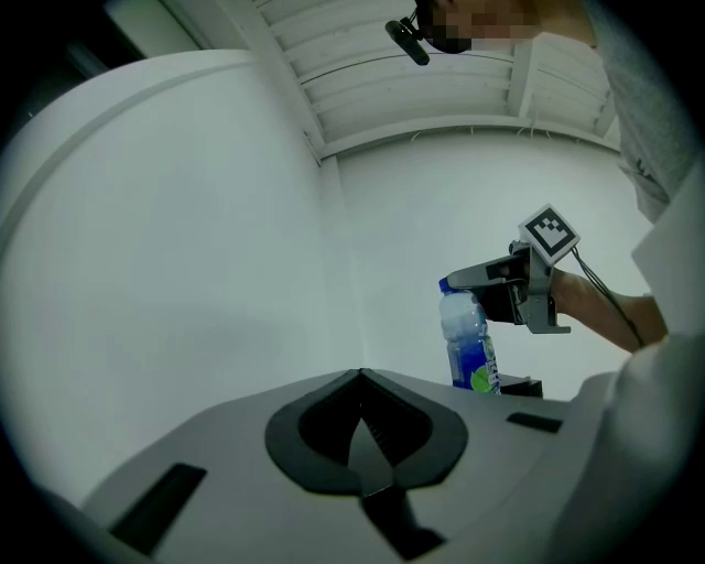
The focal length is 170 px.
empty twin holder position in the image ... empty twin holder not found
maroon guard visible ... no
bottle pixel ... <468, 346>
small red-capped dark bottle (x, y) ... not in view
